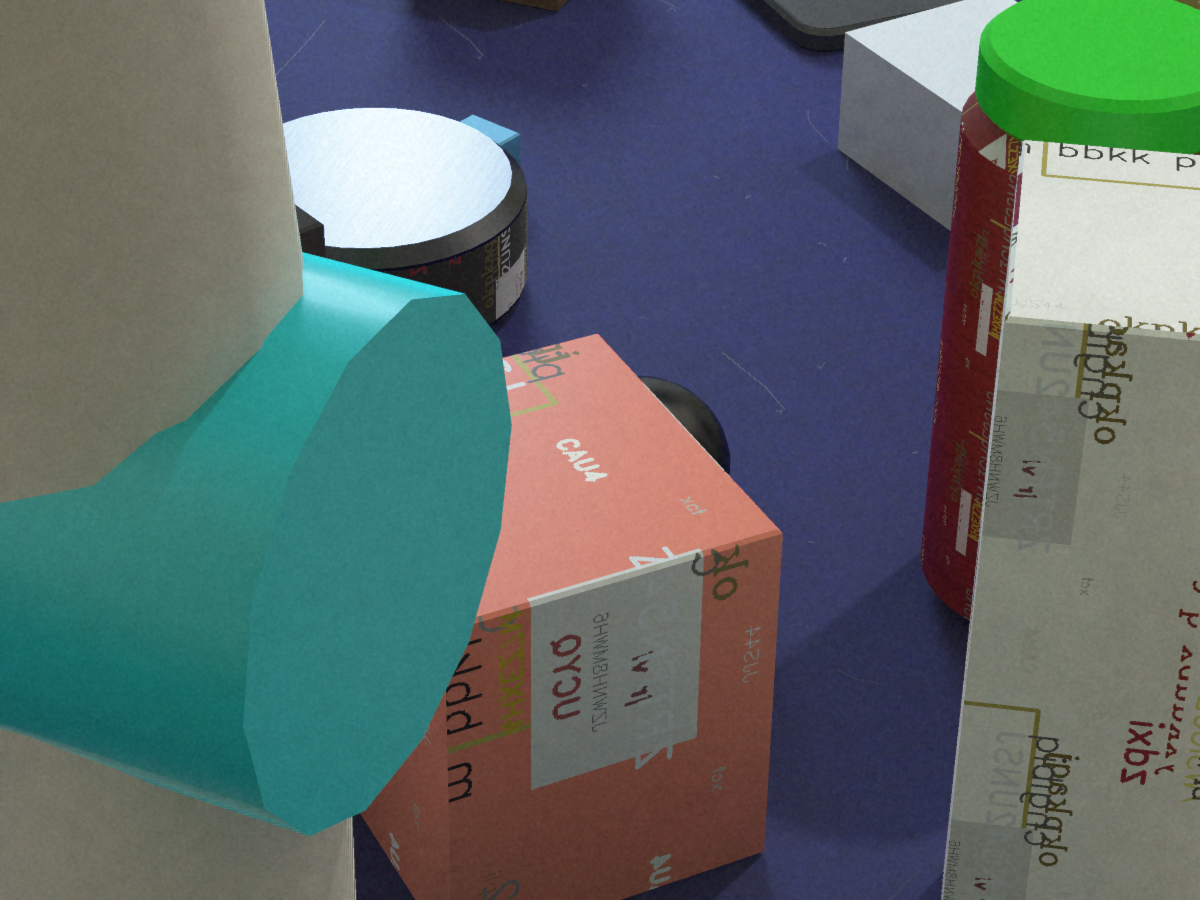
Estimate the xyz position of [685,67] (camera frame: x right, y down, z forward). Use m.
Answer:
(0.027, -0.120, 0.915)

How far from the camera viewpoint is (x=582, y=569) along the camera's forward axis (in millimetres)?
557

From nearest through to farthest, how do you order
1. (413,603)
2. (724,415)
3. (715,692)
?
(413,603) < (715,692) < (724,415)

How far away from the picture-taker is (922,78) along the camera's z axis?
0.827m

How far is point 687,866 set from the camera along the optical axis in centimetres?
60.7

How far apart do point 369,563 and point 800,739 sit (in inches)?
9.99

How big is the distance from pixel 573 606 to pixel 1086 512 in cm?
11.3

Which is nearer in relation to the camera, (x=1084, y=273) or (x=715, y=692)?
(x=1084, y=273)

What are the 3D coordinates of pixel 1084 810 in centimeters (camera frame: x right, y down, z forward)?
(8.6, 6.4, 51.8)

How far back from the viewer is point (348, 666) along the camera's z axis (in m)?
0.413

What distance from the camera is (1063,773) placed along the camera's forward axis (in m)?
0.514

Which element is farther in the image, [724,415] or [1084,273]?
[724,415]

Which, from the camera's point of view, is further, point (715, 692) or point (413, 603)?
point (715, 692)

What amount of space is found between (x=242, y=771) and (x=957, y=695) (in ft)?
0.972

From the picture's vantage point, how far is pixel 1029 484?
0.481m

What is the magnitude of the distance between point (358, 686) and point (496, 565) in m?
0.141

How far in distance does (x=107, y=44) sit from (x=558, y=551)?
231 mm

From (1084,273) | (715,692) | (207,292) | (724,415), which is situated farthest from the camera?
(724,415)

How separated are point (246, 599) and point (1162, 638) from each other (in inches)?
7.18

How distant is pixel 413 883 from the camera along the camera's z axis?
601 millimetres

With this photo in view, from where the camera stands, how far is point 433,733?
22.18 inches

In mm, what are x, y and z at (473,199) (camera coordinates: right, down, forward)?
(-34, -66, 774)

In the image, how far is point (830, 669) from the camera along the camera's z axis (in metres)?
0.668
